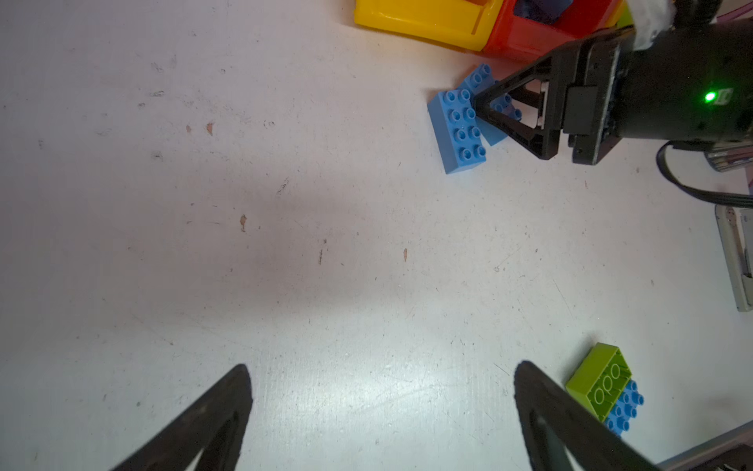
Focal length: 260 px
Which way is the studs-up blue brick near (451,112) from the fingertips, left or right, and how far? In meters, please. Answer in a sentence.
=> Centering the tool tip on the studs-up blue brick near (451,112) calls for a sideways translation of 0.063 meters right.
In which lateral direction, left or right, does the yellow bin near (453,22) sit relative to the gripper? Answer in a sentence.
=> Relative to my fingers, the yellow bin near (453,22) is on my right.
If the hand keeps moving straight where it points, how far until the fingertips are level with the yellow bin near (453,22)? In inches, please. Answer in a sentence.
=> The approach-axis offset between the TCP and the yellow bin near (453,22) is 8.1 inches.
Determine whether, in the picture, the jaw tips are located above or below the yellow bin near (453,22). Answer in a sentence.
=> In the picture, the jaw tips are below the yellow bin near (453,22).
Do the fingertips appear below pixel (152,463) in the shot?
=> No.
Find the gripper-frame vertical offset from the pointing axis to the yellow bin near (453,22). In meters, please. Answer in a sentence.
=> The TCP, moving up or down in the gripper frame to center on the yellow bin near (453,22), needs to go 0.135 meters up.
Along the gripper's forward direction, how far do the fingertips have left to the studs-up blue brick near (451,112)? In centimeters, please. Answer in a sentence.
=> Along the tool axis, the studs-up blue brick near (451,112) sits beyond the tool tip by 18.2 centimeters.
